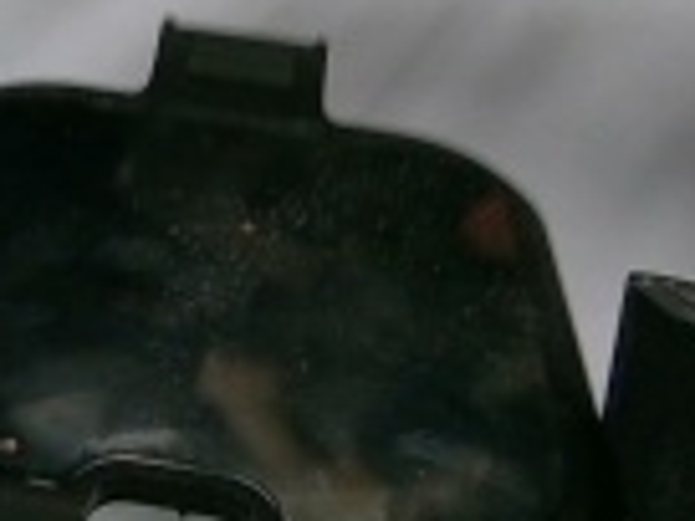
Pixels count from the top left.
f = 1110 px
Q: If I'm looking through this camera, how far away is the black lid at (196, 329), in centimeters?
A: Its depth is about 11.8 centimeters.
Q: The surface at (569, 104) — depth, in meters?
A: It's roughly 0.298 meters from the lens.
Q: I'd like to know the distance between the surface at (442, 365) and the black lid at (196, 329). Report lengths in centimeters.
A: It comes to 2.6 centimeters.
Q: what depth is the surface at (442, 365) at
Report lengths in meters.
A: Depth: 0.122 meters.
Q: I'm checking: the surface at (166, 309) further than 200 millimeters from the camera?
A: No
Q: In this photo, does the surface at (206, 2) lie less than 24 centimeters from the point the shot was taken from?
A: No
